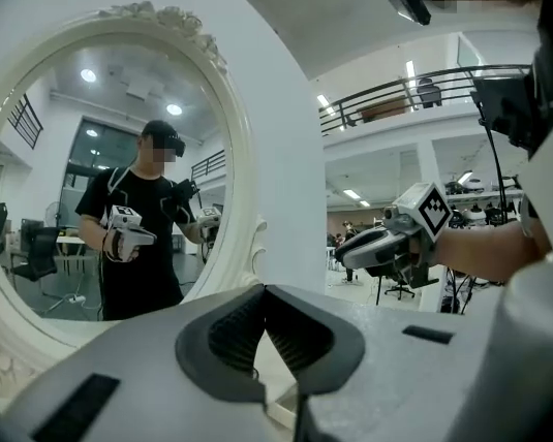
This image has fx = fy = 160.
1. I'd like the distance from the camera to pixel [264, 215].
39.3 centimetres
2. Does pixel [390, 170] fall at a range of less than 180 centimetres from the camera?
no
3. Depth reading at pixel [211, 79]?
24.6 centimetres
4. Give the 3D distance separating pixel [256, 66] and pixel [399, 239].
59.7 centimetres
5. Which is closer: pixel [399, 239], pixel [389, 144]?
pixel [399, 239]
6. Could you estimate how far pixel [284, 212] is from the camera?
47.3 centimetres
7. Compute the depth of pixel [256, 66] in camera coordinates.
36.5 centimetres
8. Length of the straight line joining pixel [284, 212] and pixel [211, 79]?
40.1 centimetres
